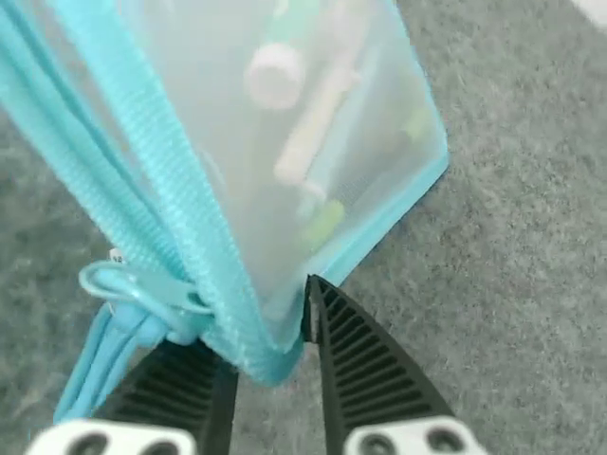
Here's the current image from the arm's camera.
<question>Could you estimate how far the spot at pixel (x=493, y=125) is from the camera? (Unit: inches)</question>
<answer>10.7 in.</answer>
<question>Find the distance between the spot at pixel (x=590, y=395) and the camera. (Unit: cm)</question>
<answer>24.1 cm.</answer>
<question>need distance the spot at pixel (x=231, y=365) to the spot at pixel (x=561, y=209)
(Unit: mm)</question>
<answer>243 mm.</answer>
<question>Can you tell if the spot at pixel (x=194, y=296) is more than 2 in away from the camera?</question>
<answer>Yes.</answer>
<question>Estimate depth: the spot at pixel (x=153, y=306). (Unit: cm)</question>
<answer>9.0 cm.</answer>
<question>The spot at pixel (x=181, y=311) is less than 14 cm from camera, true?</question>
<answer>Yes.</answer>
